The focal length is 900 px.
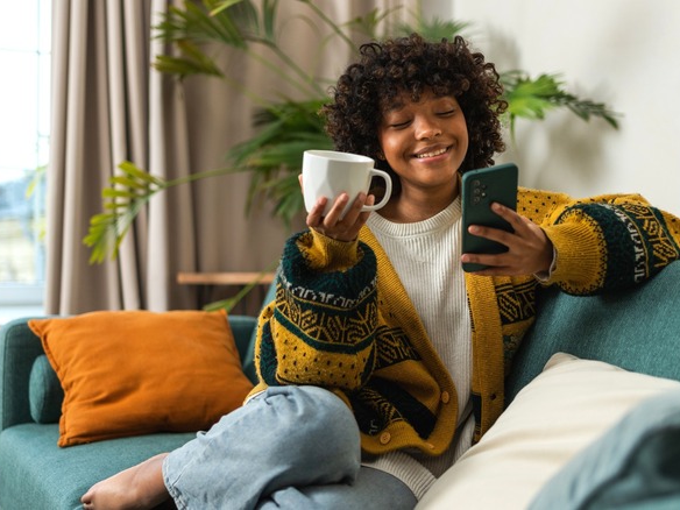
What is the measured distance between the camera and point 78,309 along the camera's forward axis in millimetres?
3034

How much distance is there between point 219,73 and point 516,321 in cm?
181

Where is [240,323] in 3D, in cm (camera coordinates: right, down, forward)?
(-26, 18, 234)

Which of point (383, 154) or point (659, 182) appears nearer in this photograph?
point (383, 154)

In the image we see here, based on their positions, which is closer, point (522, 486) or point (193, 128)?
point (522, 486)

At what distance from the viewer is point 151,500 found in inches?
53.9

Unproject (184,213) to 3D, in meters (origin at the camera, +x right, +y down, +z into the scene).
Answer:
(-0.53, -0.14, 3.11)

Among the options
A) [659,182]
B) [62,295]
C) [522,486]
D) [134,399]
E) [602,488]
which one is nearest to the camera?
[602,488]

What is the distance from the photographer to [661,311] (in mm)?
1212

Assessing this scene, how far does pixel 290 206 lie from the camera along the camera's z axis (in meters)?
3.00

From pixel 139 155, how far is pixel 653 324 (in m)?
2.19

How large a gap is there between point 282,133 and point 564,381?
77.8 inches

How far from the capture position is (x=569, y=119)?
106 inches

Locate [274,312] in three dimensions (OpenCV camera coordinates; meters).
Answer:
(-0.10, 0.09, 1.37)

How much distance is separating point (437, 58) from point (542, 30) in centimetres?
139

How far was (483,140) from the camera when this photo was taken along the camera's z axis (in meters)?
1.66

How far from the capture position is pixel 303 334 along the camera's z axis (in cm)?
129

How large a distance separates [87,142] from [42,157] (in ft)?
1.40

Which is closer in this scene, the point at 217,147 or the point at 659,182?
the point at 659,182

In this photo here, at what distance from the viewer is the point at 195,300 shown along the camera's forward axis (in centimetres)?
320

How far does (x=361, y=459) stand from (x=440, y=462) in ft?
0.45

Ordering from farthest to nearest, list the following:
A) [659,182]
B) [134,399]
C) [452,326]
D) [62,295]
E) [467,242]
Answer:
[62,295]
[659,182]
[134,399]
[452,326]
[467,242]

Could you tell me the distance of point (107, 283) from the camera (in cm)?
308
